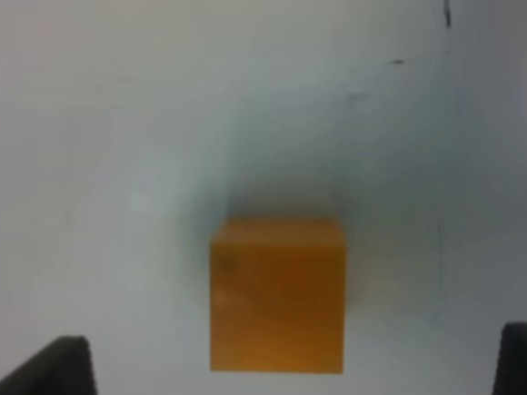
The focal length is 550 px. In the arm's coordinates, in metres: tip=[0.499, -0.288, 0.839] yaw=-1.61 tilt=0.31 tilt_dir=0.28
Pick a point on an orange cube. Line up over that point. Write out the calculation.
Orange cube: pixel (278, 294)
Where the gripper would land: (289, 308)
Offset right in the picture ≈ -0.003 m
Offset up in the picture ≈ 0.004 m
Picture right, in the arm's axes = (cos(yaw), sin(yaw)) = (cos(-1.61), sin(-1.61)) = (-0.039, -0.999)
Picture up, in the arm's axes = (-sin(yaw), cos(yaw)) = (0.999, -0.039)
Move = offset right × picture right + offset up × picture up = -0.003 × (-0.039, -0.999) + 0.004 × (0.999, -0.039) = (0.004, 0.003) m
Target = tip + move = (0.499, -0.288) + (0.004, 0.003) = (0.503, -0.285) m
Length of the move = √(0.004² + 0.003²) = 0.005 m
Lined up before the move (within 0.02 m)? 0.005 < 0.02, so yes
